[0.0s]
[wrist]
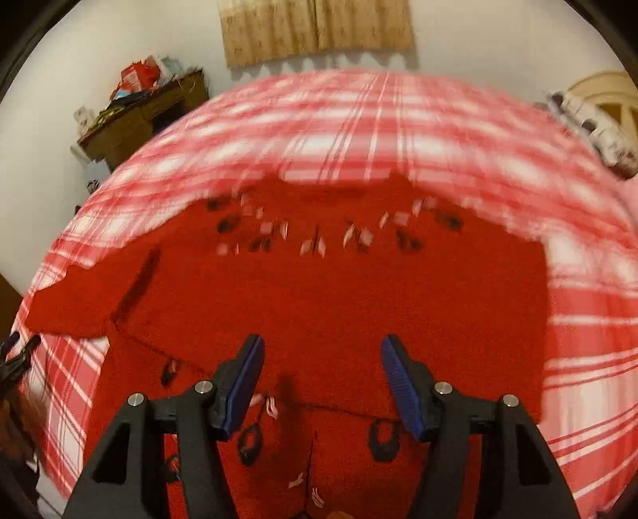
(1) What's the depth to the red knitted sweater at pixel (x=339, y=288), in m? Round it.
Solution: ~0.17 metres.
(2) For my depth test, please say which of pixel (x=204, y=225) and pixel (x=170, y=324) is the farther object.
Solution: Pixel (x=204, y=225).
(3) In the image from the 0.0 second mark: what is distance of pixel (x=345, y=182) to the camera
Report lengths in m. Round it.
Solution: ~0.26 metres.
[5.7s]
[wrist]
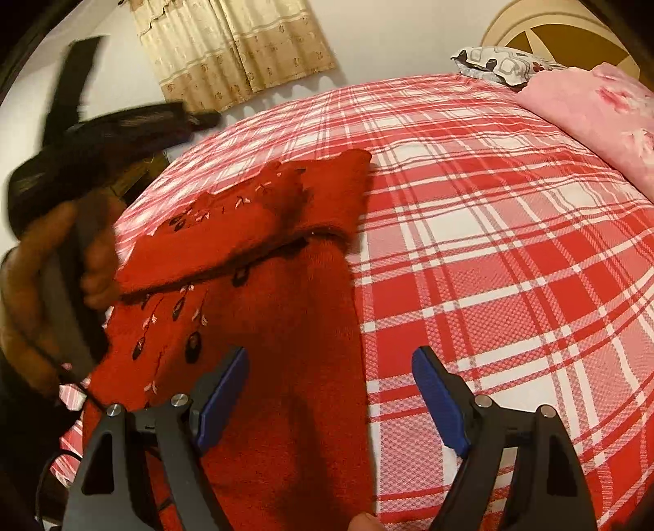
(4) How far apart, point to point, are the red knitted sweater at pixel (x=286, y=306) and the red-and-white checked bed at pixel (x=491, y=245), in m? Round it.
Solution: ~0.17 metres.
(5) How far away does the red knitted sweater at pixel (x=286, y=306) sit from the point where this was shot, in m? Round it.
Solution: ~0.18 metres.
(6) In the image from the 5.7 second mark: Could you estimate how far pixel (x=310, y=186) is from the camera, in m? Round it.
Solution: ~0.28 metres.
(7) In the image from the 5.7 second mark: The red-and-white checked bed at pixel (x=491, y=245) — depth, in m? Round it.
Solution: ~0.17 metres.
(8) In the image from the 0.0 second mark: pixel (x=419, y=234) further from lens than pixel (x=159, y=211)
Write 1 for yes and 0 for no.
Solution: 0
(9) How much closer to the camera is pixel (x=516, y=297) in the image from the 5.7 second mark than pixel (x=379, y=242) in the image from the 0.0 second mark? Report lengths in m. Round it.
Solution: 0.06 metres.
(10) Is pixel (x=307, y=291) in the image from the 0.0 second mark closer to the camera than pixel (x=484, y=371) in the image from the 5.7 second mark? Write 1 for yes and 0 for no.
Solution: 0
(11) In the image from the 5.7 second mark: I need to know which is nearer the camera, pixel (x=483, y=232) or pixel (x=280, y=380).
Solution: Pixel (x=280, y=380).
